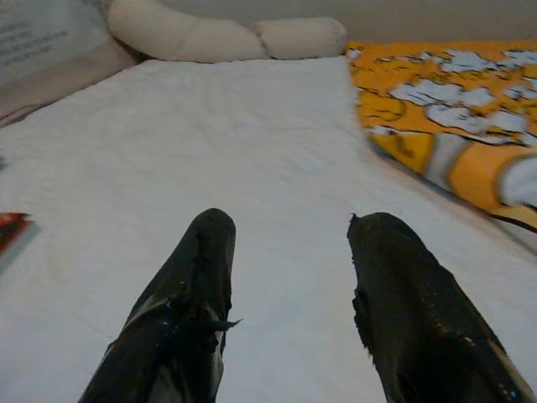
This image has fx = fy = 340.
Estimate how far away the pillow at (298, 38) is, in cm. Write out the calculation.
True size ~ 25.8 cm
Edge pixels: (262, 41), (346, 35)
Apparent size = sqrt((346 - 262)**2 + (41 - 35)**2) = 84 px
Depth = focal length * true size / apparent size = 340 * 25.8 / 84 = 104.4 cm
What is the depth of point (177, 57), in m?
1.07
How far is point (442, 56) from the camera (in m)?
0.93
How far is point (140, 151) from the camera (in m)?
0.58
